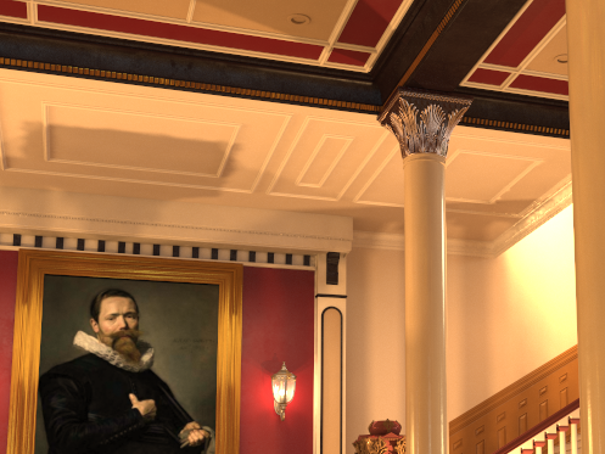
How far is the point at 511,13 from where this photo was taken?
778 centimetres

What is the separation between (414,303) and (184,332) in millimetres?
5082

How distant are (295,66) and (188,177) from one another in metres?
3.40

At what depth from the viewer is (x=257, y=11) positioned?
28.2 feet

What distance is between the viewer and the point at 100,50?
913 cm

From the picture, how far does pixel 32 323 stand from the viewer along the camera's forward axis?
1283cm

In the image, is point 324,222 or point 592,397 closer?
point 592,397

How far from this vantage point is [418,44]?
858cm

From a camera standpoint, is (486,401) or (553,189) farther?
(486,401)

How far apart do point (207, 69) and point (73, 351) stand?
4845 mm

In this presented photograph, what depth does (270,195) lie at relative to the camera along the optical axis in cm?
1295

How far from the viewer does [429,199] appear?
892 centimetres

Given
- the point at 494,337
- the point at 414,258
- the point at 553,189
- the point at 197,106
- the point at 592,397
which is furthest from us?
the point at 494,337

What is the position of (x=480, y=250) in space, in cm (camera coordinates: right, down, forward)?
(244, 30, 1456)

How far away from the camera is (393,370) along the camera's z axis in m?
13.8

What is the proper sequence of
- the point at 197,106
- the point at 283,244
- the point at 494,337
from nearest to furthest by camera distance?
1. the point at 197,106
2. the point at 283,244
3. the point at 494,337

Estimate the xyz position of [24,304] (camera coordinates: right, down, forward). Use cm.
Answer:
(-310, 93, 1287)

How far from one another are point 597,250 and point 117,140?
6.89 metres

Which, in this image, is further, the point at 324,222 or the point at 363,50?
the point at 324,222

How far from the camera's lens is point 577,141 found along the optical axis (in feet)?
19.1

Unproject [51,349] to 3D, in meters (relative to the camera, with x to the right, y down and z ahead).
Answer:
(-2.81, 1.44, 12.81)

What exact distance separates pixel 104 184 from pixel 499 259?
17.5 ft

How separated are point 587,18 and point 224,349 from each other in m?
8.08
